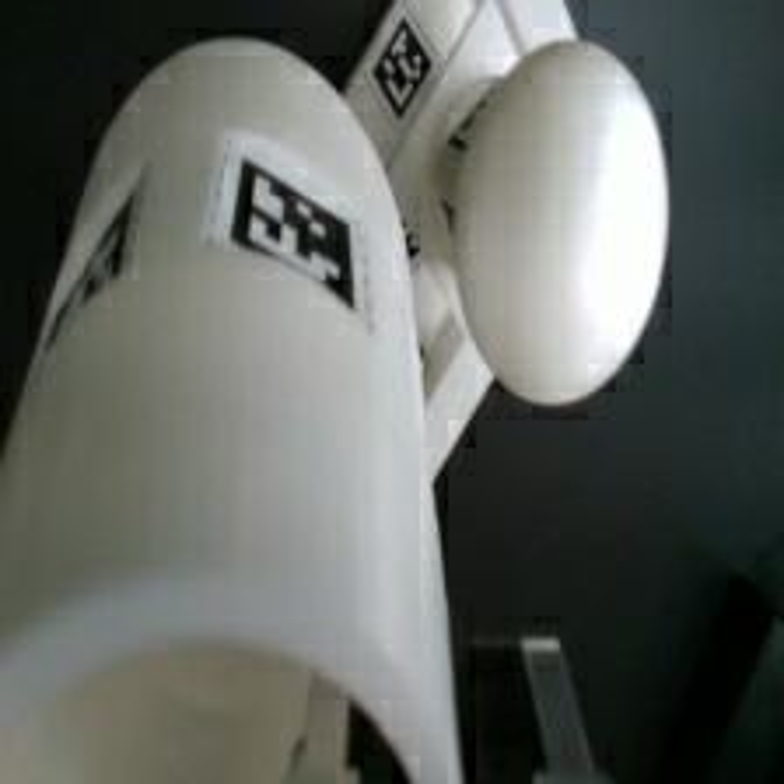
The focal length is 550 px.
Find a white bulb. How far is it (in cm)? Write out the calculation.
Position in the image: (561, 194)
Edge pixels: (460, 224), (666, 224)
Apparent span = 666 - 460 = 206 px
Physical span: about 5.4 cm
Depth = focal length * physical span / apparent span = 550 * 5.4 / 206 = 14.4 cm
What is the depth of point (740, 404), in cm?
36.4
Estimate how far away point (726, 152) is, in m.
0.33
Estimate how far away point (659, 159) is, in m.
0.15
